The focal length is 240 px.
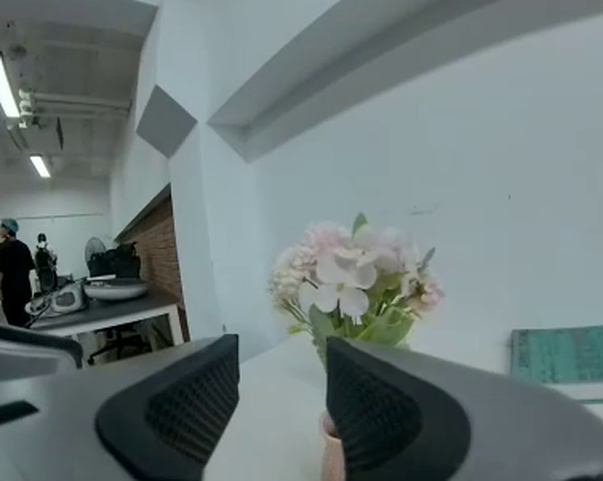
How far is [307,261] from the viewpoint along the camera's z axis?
0.652 ft

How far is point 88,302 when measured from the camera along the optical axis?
1.158m

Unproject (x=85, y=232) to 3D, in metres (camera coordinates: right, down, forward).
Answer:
(-4.445, -0.084, 3.873)

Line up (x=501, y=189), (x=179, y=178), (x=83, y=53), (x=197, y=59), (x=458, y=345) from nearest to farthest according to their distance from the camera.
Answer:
1. (x=501, y=189)
2. (x=458, y=345)
3. (x=197, y=59)
4. (x=179, y=178)
5. (x=83, y=53)

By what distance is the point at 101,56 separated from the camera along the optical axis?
157.2 cm

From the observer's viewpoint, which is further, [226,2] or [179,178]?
[179,178]

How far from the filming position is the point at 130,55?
5.619 ft

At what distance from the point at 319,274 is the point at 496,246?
16.25 inches

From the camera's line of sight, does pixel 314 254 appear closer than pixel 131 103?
Yes

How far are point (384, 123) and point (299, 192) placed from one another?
1.016ft

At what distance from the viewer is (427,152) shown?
0.446 m

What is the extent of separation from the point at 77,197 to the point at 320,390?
5.850 metres

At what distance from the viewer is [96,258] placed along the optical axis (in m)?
3.560

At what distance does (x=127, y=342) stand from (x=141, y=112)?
2299 millimetres

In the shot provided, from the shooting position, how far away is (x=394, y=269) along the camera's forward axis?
169 millimetres

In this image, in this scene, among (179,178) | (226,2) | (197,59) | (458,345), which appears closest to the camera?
(458,345)

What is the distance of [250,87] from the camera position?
1.973 feet

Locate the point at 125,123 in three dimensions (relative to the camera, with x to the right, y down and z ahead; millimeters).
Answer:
(-2292, -1508, 2450)

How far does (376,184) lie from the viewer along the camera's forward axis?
0.539 metres

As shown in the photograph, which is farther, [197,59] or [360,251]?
[197,59]

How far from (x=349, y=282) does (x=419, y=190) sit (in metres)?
0.400

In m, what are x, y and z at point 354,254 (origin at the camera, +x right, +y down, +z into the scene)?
(0.037, 0.010, 0.168)

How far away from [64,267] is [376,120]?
230.20 inches
